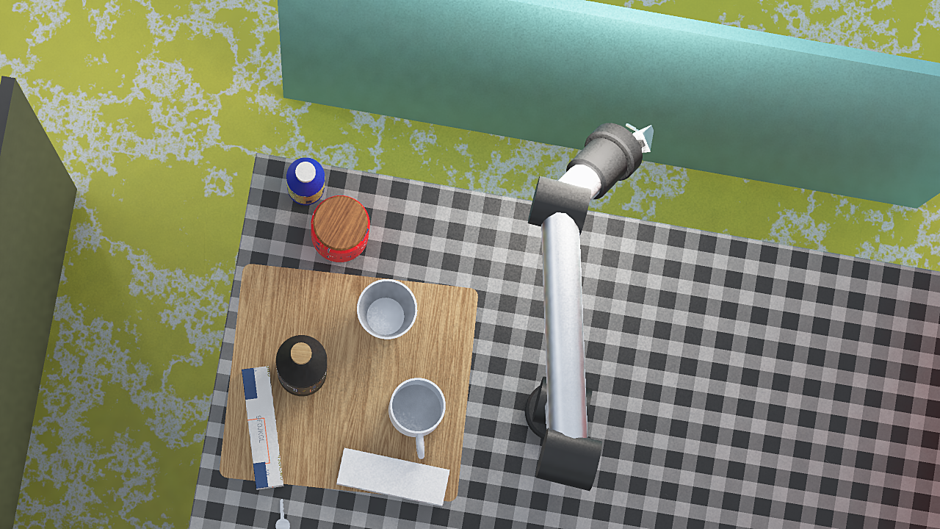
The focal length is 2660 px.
The camera is separated from the cup at (387, 308) by 413 centimeters.
From the look of it, the bottle at (302, 365) is 385 centimeters from the camera.
Along the optical axis, the spot at pixel (233, 237) is offset behind the spot at pixel (557, 286) by 126 centimeters.
From the look of it, the mug at (417, 409) is 411 centimeters from the camera.
